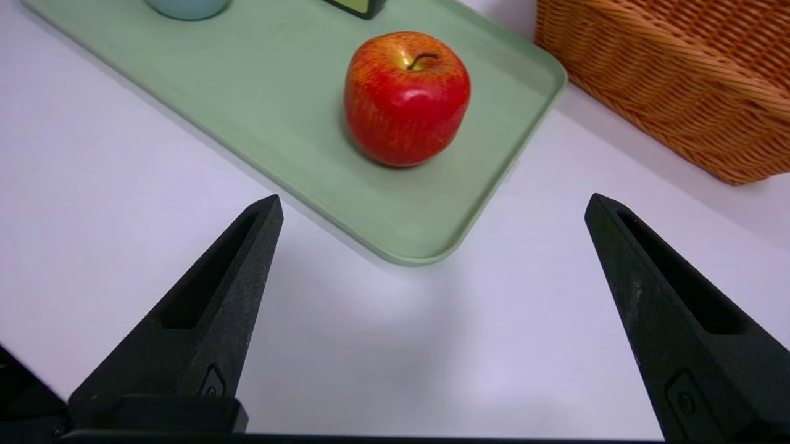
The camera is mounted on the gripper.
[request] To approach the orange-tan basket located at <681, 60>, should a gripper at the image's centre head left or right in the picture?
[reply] right
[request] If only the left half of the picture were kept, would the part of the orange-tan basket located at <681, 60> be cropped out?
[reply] yes
